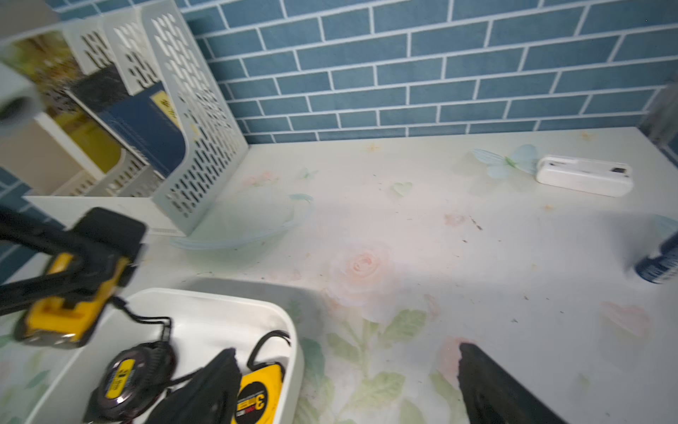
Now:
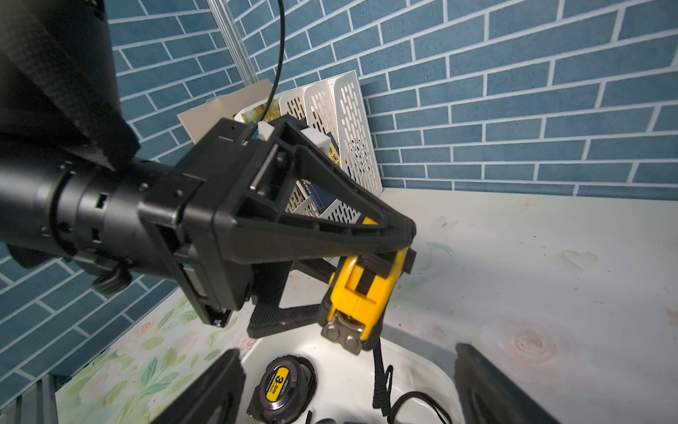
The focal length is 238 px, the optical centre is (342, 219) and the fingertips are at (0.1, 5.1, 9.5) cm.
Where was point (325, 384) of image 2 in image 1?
[186, 357]
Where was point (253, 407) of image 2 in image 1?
[91, 414]
